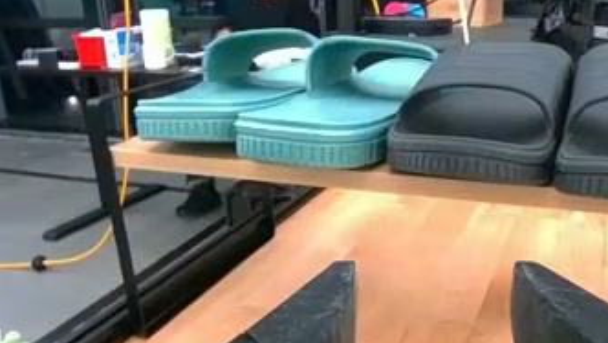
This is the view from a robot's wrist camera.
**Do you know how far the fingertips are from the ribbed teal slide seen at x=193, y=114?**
0.286 meters

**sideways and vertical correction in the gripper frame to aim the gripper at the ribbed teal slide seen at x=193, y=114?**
0.127 meters left and 0.027 meters down

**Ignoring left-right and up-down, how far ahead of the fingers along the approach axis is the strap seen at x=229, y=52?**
0.385 meters

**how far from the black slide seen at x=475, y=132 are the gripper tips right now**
0.204 meters

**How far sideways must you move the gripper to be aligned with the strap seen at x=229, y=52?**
0.136 meters left

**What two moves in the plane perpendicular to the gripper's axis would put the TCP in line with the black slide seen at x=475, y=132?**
0.036 meters right and 0.023 meters down

